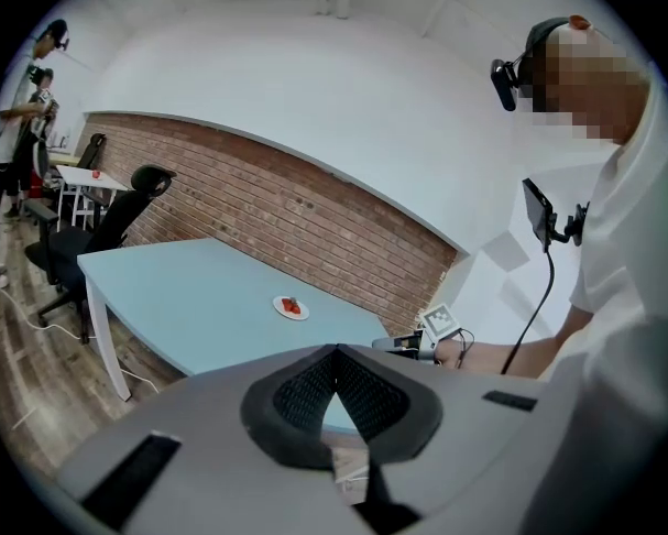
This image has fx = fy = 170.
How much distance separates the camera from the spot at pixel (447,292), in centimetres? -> around 101.8 cm
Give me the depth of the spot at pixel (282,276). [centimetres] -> around 94.4 cm
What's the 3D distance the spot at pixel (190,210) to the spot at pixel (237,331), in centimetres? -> around 103.7 cm
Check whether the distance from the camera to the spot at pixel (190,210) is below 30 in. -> no
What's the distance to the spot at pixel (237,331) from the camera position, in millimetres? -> around 404 mm
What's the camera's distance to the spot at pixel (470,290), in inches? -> around 35.9 in
